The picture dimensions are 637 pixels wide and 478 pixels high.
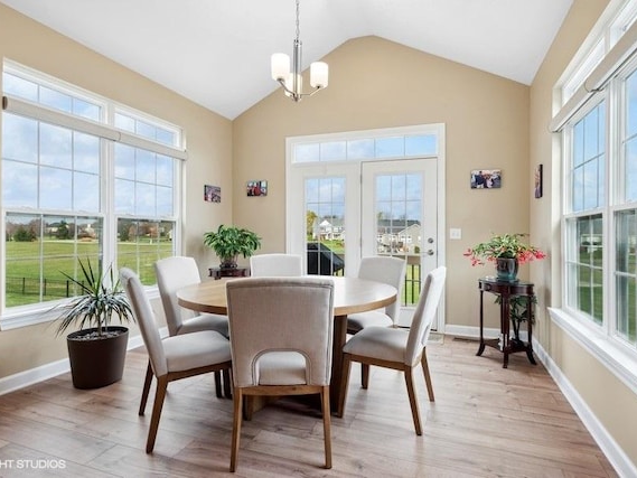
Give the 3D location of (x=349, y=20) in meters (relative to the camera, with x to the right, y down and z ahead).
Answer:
(0.33, -2.29, 3.98)

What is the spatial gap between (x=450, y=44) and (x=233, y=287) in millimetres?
3341

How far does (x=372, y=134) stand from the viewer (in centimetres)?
431

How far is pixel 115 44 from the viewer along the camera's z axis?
128 inches

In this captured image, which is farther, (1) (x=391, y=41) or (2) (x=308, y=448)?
(1) (x=391, y=41)

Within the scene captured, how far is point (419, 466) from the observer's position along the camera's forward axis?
1.78m

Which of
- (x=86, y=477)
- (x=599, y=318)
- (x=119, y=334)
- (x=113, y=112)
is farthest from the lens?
(x=113, y=112)

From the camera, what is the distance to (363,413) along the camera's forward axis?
7.55 ft

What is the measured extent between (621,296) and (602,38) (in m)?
1.44

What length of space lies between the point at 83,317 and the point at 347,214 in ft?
9.10

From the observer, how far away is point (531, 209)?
371 cm

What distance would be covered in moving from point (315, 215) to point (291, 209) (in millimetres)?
311

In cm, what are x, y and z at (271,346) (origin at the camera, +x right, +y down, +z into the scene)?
(-21, 49, 172)

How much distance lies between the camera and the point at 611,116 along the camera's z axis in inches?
79.5

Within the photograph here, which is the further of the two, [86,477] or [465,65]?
[465,65]

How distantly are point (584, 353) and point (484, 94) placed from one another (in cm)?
275

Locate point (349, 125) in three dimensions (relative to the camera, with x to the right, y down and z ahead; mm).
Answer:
(367, -1313, 4402)

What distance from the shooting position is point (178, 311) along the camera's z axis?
269 cm

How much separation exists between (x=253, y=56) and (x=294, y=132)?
985mm

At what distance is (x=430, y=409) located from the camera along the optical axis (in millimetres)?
2348

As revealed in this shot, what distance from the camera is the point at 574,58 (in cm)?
244

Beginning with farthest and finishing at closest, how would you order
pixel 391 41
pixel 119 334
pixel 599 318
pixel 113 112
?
pixel 391 41 > pixel 113 112 > pixel 119 334 > pixel 599 318

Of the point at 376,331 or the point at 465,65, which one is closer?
the point at 376,331
